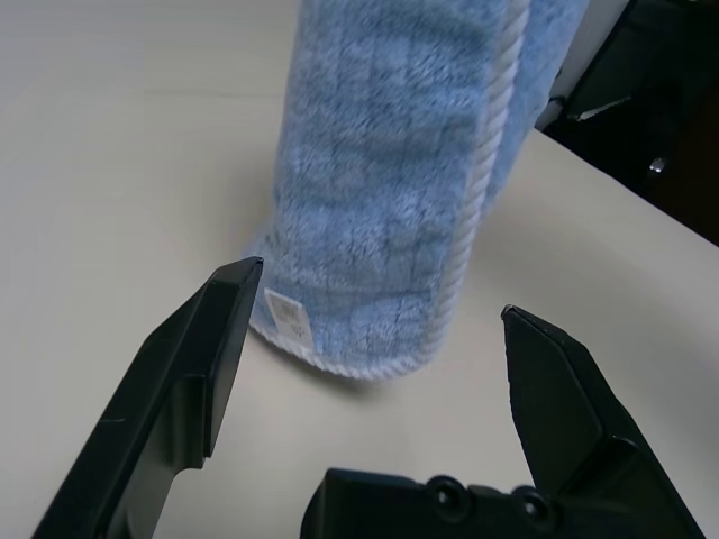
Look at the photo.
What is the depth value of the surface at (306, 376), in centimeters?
23.5 cm
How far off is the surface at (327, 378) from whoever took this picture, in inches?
9.3 in
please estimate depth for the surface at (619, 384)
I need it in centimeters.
28.8 cm
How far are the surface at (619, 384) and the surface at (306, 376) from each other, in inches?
8.1 in
